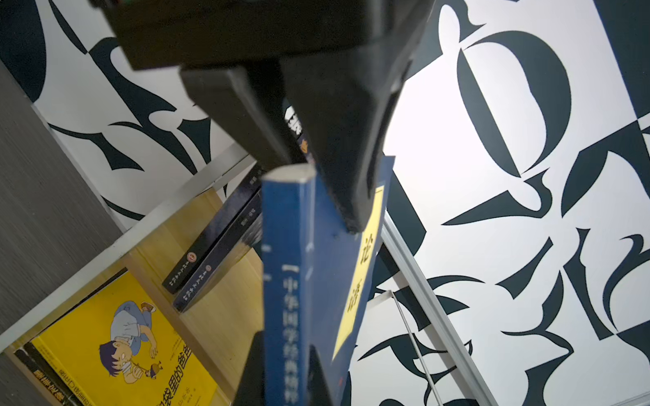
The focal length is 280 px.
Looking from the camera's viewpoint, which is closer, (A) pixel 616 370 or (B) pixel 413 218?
(B) pixel 413 218

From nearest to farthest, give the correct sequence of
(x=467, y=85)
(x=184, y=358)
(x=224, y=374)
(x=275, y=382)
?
1. (x=275, y=382)
2. (x=224, y=374)
3. (x=184, y=358)
4. (x=467, y=85)

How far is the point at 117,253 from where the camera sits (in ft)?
0.678

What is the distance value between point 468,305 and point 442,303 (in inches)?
1.82

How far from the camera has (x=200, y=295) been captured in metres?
0.243

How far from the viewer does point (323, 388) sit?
0.073 m

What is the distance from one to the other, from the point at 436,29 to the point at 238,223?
41.4 centimetres

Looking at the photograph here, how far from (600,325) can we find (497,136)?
38.8cm

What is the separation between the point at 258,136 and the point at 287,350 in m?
0.052

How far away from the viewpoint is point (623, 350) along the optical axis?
569mm

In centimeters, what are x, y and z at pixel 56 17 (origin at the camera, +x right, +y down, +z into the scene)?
(-44.5, -28.9, 41.1)

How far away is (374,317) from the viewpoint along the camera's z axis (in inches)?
22.03

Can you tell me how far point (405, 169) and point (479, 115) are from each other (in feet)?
0.441

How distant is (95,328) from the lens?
0.289 metres

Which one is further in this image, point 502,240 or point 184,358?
point 502,240

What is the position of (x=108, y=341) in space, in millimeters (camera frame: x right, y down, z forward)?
(-253, 151, 297)

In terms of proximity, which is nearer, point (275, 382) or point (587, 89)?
point (275, 382)

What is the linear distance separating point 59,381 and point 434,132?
1.851 feet

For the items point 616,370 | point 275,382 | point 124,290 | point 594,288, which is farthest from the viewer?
point 616,370

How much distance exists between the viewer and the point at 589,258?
0.525 meters

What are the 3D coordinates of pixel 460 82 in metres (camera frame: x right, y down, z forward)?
(0.206, -0.176, 0.453)

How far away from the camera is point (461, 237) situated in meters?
0.516

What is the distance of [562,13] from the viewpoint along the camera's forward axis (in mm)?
433
